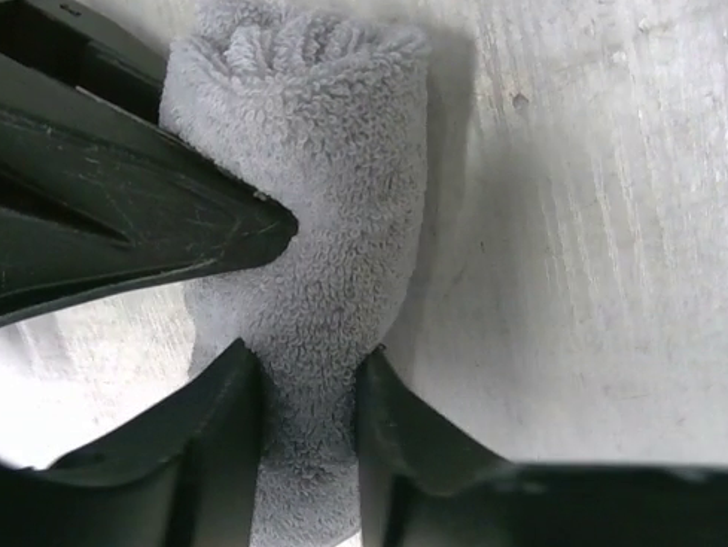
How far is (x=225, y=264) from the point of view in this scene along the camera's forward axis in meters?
0.125

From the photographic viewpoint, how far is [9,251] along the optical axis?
4.83 inches

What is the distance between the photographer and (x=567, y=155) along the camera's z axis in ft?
0.442

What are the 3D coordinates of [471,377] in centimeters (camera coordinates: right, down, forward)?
(2.9, 2.8, 16.0)

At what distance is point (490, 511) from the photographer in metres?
0.034

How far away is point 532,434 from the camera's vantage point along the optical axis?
15.9 cm

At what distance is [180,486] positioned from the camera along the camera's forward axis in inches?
2.54

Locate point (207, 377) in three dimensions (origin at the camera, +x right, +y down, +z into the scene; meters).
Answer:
(-0.030, 0.020, 0.109)

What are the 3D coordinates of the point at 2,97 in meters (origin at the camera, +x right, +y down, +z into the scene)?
(-0.065, -0.031, 0.101)

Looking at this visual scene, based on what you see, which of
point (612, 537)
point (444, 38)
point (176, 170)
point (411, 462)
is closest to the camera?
point (612, 537)

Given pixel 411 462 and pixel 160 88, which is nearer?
pixel 411 462

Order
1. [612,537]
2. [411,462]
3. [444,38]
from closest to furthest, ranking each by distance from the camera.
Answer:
[612,537] → [411,462] → [444,38]

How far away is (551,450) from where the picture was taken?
0.158 metres

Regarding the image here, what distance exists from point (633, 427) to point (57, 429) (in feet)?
0.724

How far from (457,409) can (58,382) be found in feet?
0.539

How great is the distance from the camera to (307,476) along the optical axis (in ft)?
0.442

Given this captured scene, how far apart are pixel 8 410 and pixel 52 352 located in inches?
2.05

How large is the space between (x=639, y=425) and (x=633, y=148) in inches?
2.66

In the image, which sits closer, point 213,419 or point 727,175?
point 213,419

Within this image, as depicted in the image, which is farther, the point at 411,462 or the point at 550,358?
the point at 550,358

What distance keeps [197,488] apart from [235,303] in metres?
0.063

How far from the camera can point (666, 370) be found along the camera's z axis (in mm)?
141

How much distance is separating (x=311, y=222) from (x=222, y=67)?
0.036 meters
